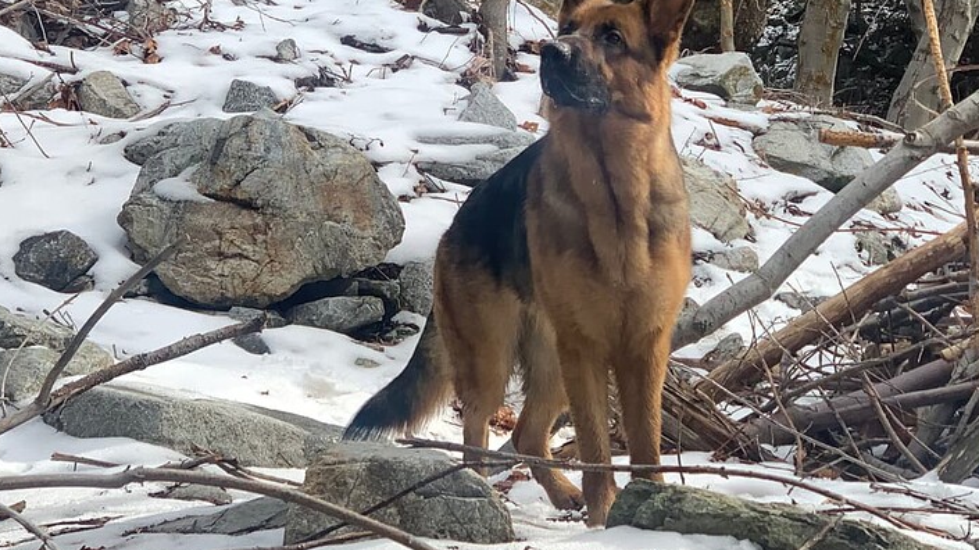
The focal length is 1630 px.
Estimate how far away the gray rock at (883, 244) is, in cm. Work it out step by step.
Endpoints: (854, 245), (907, 245)
Actual span ≈ 27.4 cm
Span in the image = 907 - 854 = 53 px
Depth = focal length · actual span / span in the image = 1630 · 27.4 / 53 = 842.7 cm
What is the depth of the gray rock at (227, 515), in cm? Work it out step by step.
Endpoints: (153, 531), (287, 506)
Actual span ≈ 35.6 cm
Span in the image = √((287 - 153)² + (531 - 506)²) = 136 px
Depth = focal length · actual span / span in the image = 1630 · 35.6 / 136 = 426.7 cm
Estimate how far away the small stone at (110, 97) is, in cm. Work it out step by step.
Endpoints: (74, 93), (139, 105)
Actual span ≈ 34.5 cm
Span in the image = √((139 - 74)² + (105 - 93)²) = 66 px
Depth = focal length · actual span / span in the image = 1630 · 34.5 / 66 = 852.0 cm
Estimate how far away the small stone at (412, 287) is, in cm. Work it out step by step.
Endpoints: (419, 259), (417, 315)
Actual span ≈ 25.6 cm
Span in the image = √((419 - 417)² + (315 - 259)²) = 56 px
Depth = focal length · actual span / span in the image = 1630 · 25.6 / 56 = 745.1 cm
